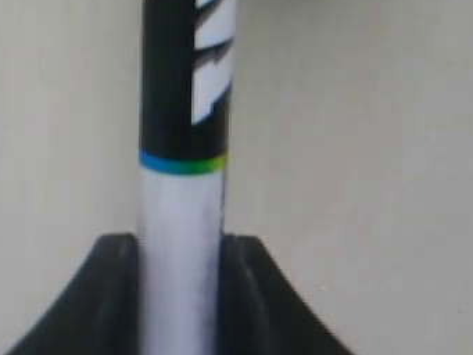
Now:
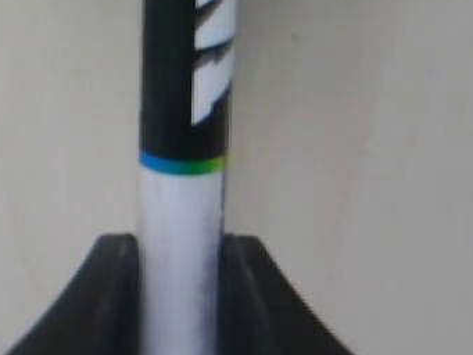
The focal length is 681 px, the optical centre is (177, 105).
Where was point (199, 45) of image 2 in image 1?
moved
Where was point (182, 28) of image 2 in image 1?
moved
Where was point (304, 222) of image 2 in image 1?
out of view
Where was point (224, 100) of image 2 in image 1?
moved
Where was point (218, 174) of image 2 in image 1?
moved
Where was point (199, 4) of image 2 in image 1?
moved
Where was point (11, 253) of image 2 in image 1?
out of view
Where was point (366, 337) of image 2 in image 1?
[425, 44]
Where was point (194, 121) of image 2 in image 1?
moved
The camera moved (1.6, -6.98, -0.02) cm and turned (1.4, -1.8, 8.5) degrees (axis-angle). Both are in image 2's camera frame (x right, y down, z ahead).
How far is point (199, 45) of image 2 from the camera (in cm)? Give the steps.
Match in image 1: it moved, so can't triangulate
Depth ≈ 9.6 cm
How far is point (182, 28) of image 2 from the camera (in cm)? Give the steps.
Match in image 1: it moved, so can't triangulate
Depth ≈ 9.5 cm
